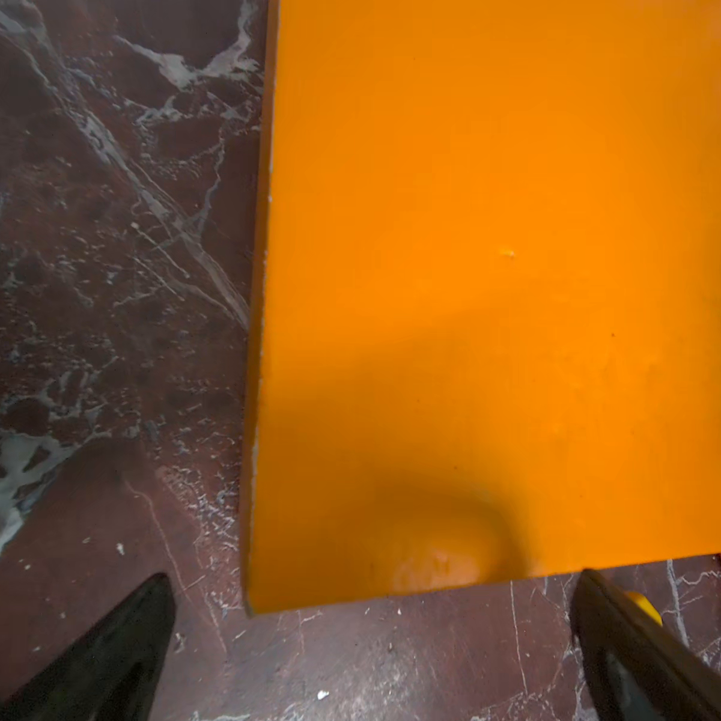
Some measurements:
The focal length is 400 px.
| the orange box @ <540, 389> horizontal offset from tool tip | Right: 50 mm |
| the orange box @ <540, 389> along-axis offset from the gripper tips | 43 mm |
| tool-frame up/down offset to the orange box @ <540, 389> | Up: 25 mm |
